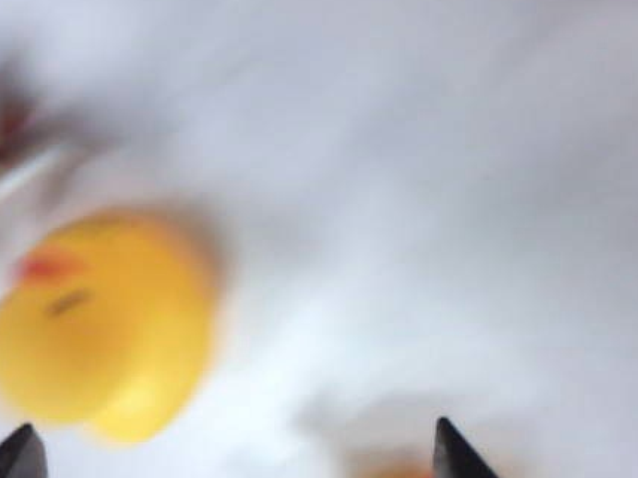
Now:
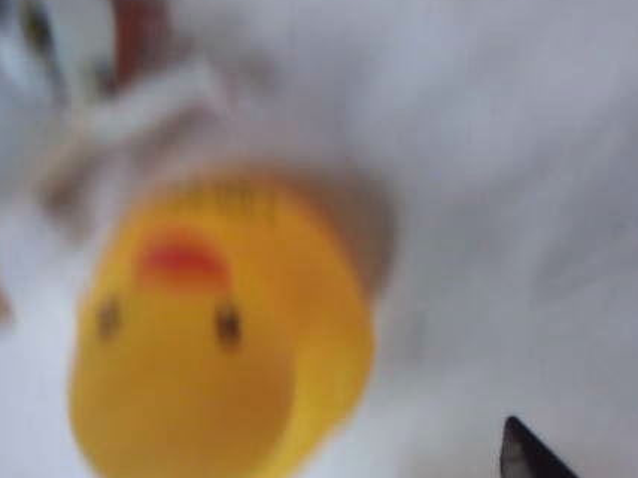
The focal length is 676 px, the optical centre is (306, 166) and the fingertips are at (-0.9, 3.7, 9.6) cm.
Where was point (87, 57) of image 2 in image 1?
out of view
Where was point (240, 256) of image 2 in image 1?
[94, 260]
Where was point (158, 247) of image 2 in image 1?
[34, 263]
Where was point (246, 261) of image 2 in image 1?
[98, 262]
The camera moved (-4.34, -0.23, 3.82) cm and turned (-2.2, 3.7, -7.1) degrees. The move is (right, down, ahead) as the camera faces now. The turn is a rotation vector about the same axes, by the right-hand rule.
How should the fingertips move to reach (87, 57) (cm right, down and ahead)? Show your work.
In image 1: out of view, so can't triangulate
Depth ~ 8.5 cm
Right of the camera = (x - centre x) * depth / focal length = (87 - 306) * 8.5 / 676 = -2.8 cm
Down from the camera = (y - centre y) * depth / focal length = (57 - 166) * 8.5 / 676 = -1.4 cm
Offset = (right, down, depth) - fingertips = (-2.8, -1.4, 8.5) - (-0.9, 3.7, 9.6) = (-1.9, -5.1, -1.1) cm
Between the fingers? no
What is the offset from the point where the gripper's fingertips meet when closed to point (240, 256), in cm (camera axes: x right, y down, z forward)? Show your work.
In image 1: (94, 260)
Lens distortion: small
Without the rotation = (94, 260) rotated by (2.2, -3.7, 7.1) degrees = (37, 205)
Parallax in x = 37 - 240 = -203 px
Pixels from centre = 37 - 306 = -269 px
Depth = (focal length * move right - pixels from centre * move ahead) / parallax = (676 * (-4.34) - (-269) * 3.82) / (-203) = (-2933.84 - (-1027.58)) / (-203) = -1906.26 / (-203) = 9.4 cm
Right of the camera = (x - centre x) * depth / focal length = (240 - 306) * 9.4 / 676 = -0.9 cm
Down from the camera = (y - centre y) * depth / focal length = (256 - 166) * 9.4 / 676 = 1.3 cm
Offset = (right, down, depth) - fingertips = (-0.9, 1.3, 9.4) - (-0.9, 3.7, 9.6) = (0.0, -2.4, -0.2) cm
Between the fingers? no
